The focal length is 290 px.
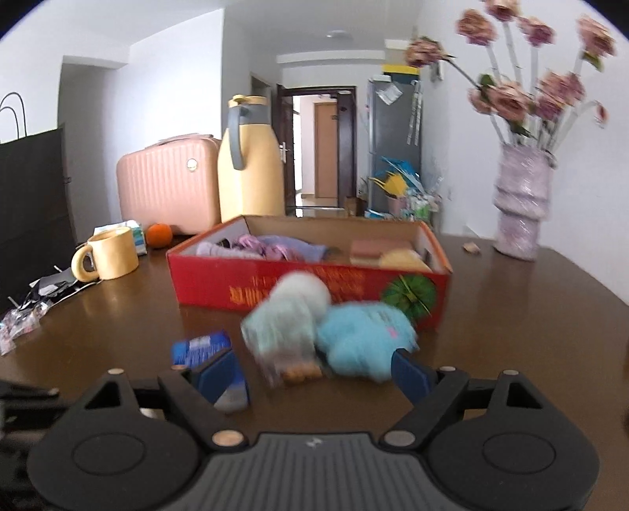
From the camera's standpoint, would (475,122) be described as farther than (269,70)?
No

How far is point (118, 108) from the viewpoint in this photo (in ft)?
8.189

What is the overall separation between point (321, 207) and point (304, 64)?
8.362ft

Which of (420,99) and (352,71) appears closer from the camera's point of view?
(420,99)

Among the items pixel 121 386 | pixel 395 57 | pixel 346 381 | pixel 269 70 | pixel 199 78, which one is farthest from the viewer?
pixel 269 70

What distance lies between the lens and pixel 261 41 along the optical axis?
293.7 cm

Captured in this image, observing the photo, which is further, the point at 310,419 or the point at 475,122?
the point at 475,122

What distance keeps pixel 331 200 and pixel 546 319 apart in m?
5.016

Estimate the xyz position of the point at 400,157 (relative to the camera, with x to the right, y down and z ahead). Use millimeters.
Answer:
(895, -1349, 2830)

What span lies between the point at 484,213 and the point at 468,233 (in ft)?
0.754

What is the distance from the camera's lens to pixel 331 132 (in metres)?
4.596

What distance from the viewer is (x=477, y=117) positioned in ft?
3.797

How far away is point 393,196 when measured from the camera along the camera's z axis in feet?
8.777

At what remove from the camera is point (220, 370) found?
112mm

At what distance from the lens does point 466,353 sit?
0.262 metres

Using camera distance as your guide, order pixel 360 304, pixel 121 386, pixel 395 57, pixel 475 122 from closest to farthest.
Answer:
pixel 121 386 < pixel 360 304 < pixel 475 122 < pixel 395 57

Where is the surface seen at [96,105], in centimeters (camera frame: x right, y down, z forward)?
(-291.5, -237.3, 247.7)

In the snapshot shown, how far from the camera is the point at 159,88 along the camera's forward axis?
2.358 m

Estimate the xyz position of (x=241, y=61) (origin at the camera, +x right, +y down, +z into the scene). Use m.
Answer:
(-0.866, -2.601, 2.604)

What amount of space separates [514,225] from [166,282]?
68.3 cm

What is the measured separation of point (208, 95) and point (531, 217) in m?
3.016

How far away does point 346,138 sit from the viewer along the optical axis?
4.371 m

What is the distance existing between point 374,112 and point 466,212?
187.7cm
